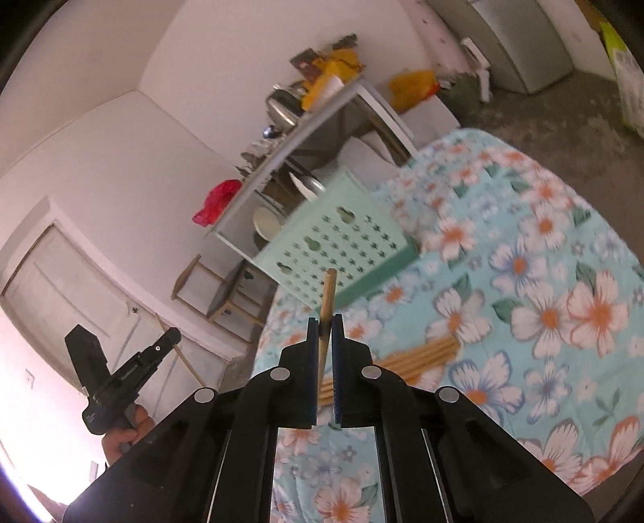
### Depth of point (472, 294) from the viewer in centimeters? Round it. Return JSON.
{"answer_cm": 20}

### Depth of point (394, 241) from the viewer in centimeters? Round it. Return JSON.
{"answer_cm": 29}

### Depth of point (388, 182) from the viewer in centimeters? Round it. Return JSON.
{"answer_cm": 50}

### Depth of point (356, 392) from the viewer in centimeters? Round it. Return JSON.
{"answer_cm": 7}

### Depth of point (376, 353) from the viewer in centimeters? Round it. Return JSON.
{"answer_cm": 25}

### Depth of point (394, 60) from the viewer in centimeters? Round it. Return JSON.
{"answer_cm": 142}

